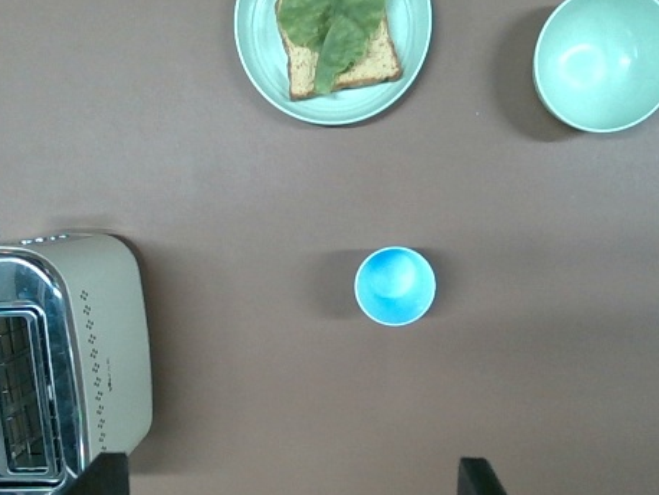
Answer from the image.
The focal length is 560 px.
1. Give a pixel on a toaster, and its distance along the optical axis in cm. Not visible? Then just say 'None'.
<112, 343>, 53.2 cm
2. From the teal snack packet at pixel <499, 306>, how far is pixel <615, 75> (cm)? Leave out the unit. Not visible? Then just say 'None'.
None
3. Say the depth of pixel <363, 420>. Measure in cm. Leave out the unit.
63.5
